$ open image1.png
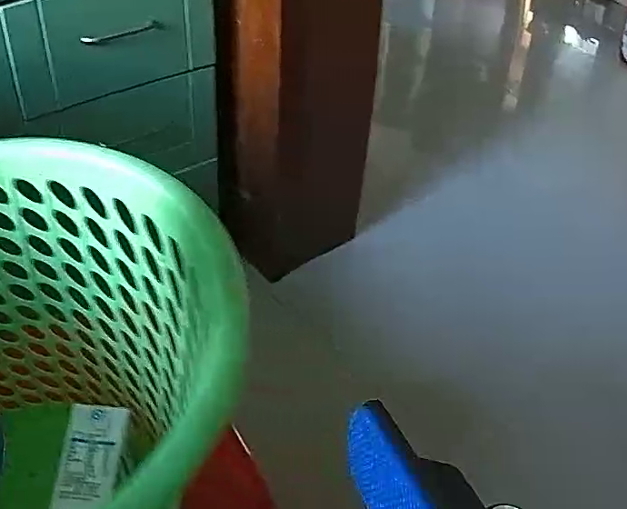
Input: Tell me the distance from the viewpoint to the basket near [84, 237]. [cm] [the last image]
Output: 31.1
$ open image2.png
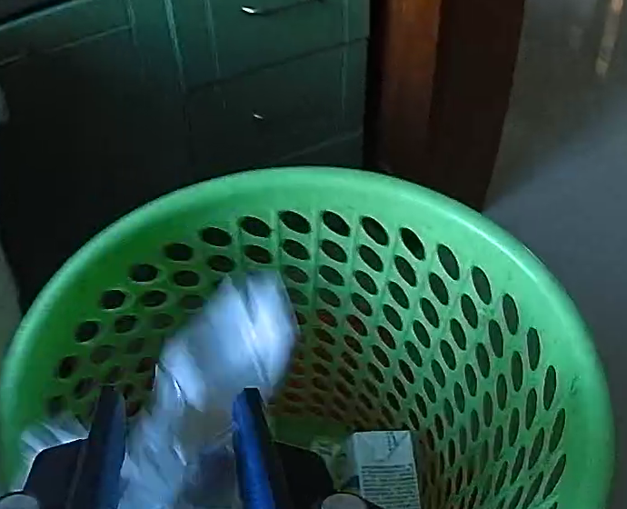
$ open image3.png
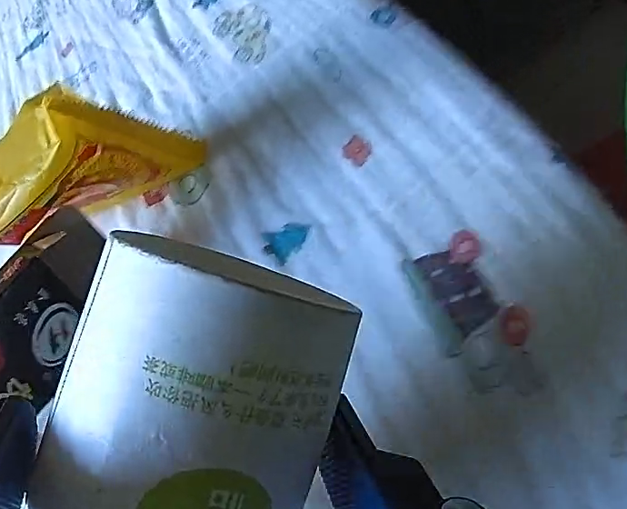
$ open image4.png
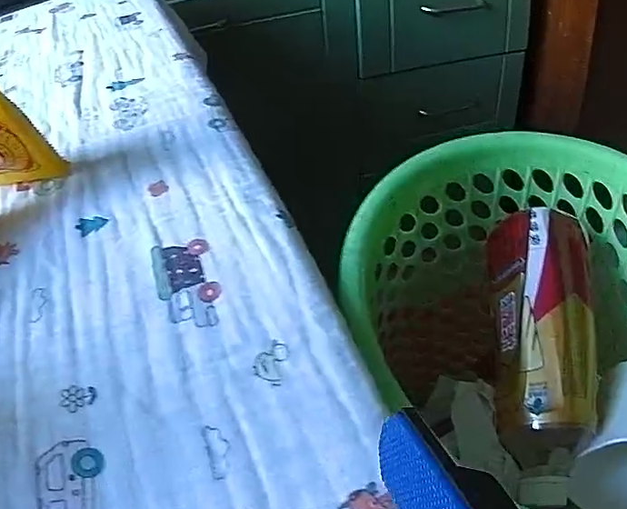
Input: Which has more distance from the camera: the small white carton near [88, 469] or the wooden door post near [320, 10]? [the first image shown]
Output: wooden door post
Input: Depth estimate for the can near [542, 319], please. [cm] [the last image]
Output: 31.2
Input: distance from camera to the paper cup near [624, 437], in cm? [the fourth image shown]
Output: 27.8
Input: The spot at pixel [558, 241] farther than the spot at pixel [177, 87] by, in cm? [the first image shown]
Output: 57.9
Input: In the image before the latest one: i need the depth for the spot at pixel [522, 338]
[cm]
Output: 15.7
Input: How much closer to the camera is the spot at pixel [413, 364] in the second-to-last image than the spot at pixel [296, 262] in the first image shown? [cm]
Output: 119.2
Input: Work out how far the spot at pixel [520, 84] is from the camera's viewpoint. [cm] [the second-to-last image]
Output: 107.9
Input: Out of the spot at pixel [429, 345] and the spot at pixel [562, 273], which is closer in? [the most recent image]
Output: spot at pixel [562, 273]
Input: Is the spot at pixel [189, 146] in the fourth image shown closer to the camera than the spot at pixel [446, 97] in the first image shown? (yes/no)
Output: Yes
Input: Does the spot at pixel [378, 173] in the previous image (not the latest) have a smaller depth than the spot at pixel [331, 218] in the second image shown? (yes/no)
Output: Yes
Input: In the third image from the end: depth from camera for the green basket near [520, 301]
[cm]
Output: 27.7
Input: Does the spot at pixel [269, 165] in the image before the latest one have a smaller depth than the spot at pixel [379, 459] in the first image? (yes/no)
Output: No
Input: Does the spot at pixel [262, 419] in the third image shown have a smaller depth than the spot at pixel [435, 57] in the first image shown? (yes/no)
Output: Yes
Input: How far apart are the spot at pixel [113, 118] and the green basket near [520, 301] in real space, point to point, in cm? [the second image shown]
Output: 73.1
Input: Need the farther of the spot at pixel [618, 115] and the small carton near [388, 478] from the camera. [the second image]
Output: spot at pixel [618, 115]
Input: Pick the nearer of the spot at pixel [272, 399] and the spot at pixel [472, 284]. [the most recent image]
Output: spot at pixel [272, 399]
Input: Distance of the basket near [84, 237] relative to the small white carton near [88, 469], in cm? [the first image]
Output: 15.8
